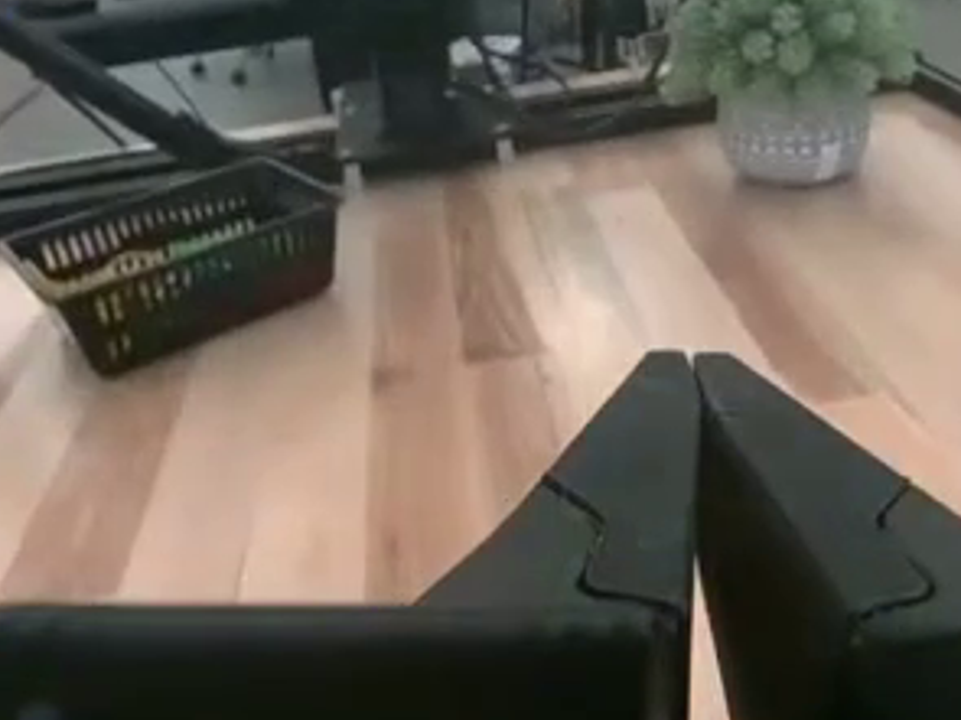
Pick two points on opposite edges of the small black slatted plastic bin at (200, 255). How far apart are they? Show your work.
Real span ≈ 14.0 cm
Edge pixels: (54, 309), (332, 216)
Span in the image = √((332 − 54)² + (309 − 216)²) = 293 px
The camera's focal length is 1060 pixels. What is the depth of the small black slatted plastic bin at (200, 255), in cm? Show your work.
Depth = focal length × real span / span in the image = 1060 × 14.0 / 293 = 50.6 cm
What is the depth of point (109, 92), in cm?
70.2
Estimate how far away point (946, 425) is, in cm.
40.8
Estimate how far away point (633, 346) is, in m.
0.49
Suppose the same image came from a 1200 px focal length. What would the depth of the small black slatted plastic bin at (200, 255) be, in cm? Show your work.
Depth = focal length × real span / span in the image = 1200 × 14.0 / 293 = 57.3 cm
